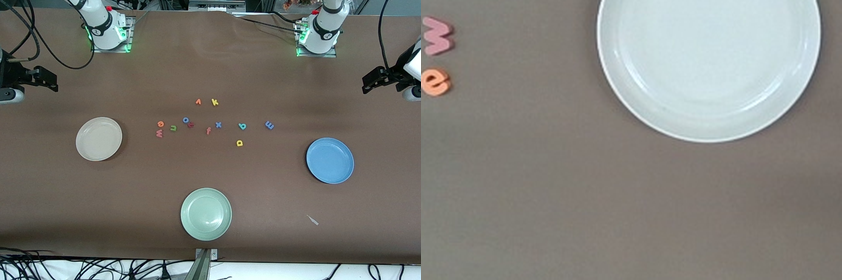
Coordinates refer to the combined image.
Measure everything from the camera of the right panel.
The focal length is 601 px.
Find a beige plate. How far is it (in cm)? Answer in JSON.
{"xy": [709, 32], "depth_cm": 55.2}
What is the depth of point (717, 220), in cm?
60.5
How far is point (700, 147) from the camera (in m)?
0.585
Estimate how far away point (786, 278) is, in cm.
62.0
